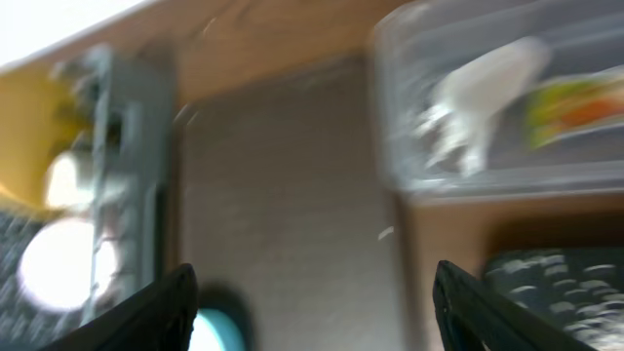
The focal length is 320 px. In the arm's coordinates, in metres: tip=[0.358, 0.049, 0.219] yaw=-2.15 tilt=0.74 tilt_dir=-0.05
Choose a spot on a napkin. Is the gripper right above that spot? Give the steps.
Napkin: pixel (477, 102)
Spot straight below the gripper: (409, 253)
Offset right in the image ~ 0.065 m
Offset up in the image ~ 0.129 m
Image right, in the arm's axes = (cos(yaw), sin(yaw)) = (cos(-2.15), sin(-2.15)) = (-0.547, -0.837)
Image up, in the arm's axes = (-sin(yaw), cos(yaw)) = (0.837, -0.547)
Move = offset right * image right + offset up * image up = 0.065 * (-0.547, -0.837) + 0.129 * (0.837, -0.547) = (0.072, -0.125) m
Target = tip + move = (0.358, 0.049) + (0.072, -0.125) = (0.430, -0.076) m
Length of the move = sqrt(0.072**2 + (-0.125)**2) = 0.144 m
Lined up (within 0.02 m)? 0.144 >= 0.02, so no
